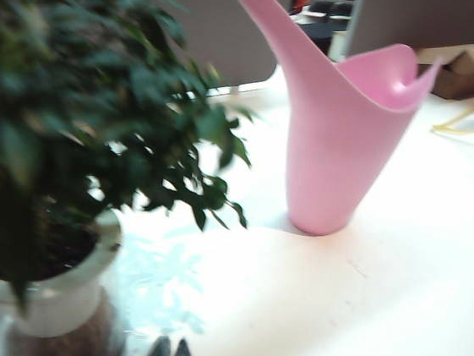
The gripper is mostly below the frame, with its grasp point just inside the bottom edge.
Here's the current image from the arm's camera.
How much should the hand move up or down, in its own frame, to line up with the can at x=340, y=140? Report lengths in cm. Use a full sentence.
In the end effector's frame, the vertical correction needed to align with the can at x=340, y=140 is 5.7 centimetres down.
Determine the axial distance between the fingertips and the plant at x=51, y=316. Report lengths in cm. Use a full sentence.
The plant at x=51, y=316 lies ahead of the gripper tips, along the gripper axis, by 12.5 centimetres.
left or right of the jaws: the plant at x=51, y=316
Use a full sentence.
With respect to the fingers, the plant at x=51, y=316 is located on the left.
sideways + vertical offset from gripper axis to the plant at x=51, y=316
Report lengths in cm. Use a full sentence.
The in-plane displacement from the gripper axis to the plant at x=51, y=316 amounts to 10.0 centimetres left and 11.8 centimetres down.
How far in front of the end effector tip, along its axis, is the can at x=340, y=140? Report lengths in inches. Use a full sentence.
The axial distance from the jaws to the can at x=340, y=140 is 12.0 inches.
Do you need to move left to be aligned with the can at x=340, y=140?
no
